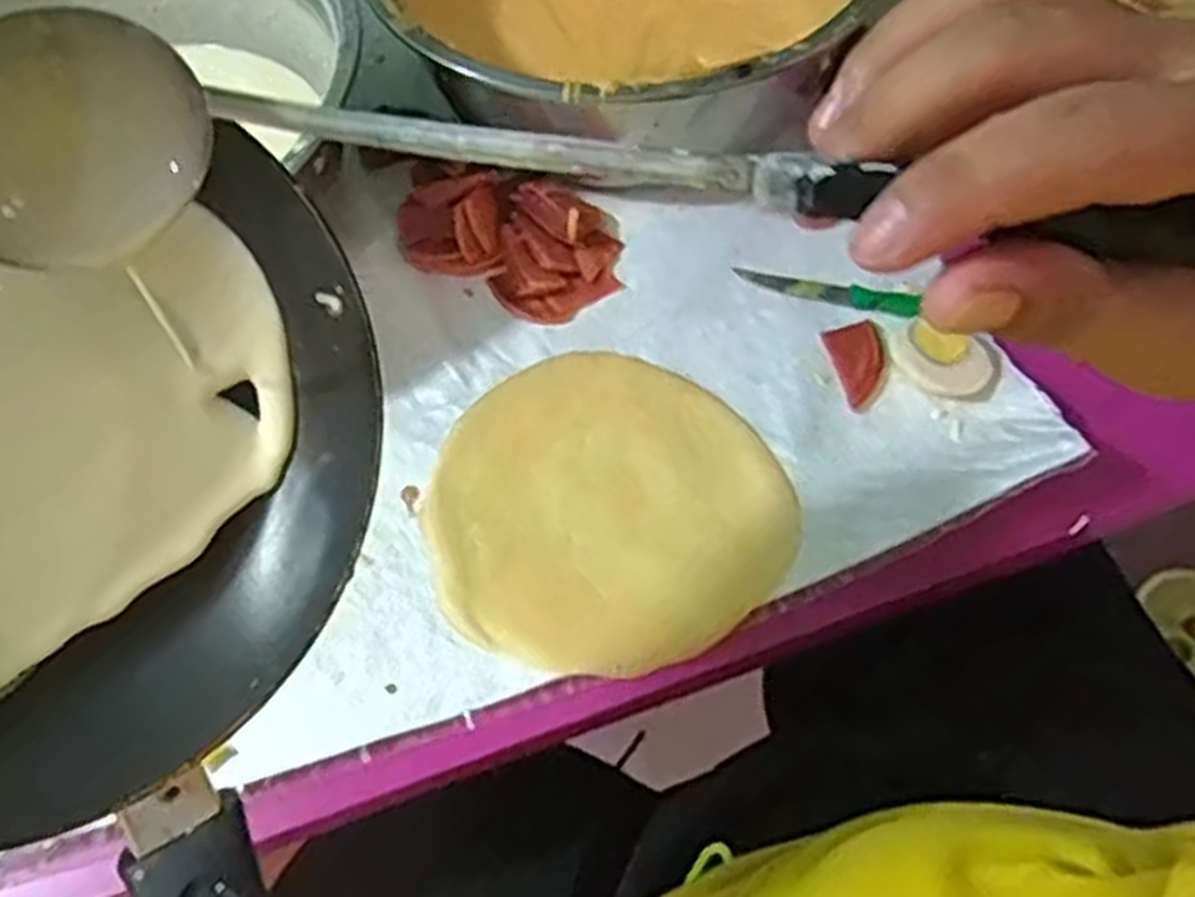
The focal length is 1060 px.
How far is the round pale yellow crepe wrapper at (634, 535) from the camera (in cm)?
51.8
